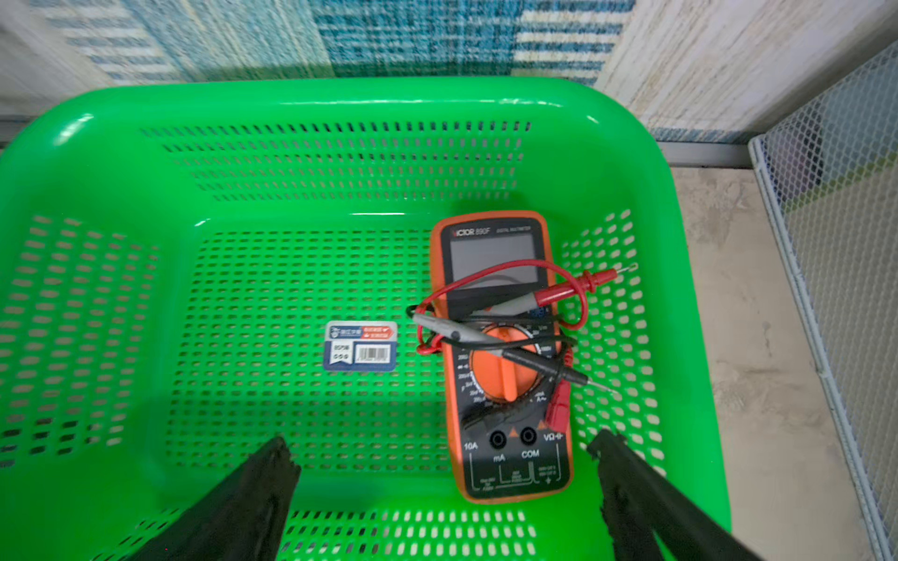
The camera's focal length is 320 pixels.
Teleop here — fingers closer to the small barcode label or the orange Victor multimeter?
the orange Victor multimeter

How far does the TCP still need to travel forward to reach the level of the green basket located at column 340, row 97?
14.4 centimetres

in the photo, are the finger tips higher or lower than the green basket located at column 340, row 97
lower

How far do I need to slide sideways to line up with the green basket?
left: 6.1 centimetres

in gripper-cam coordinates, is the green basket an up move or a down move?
up

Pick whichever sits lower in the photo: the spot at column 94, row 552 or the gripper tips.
the spot at column 94, row 552

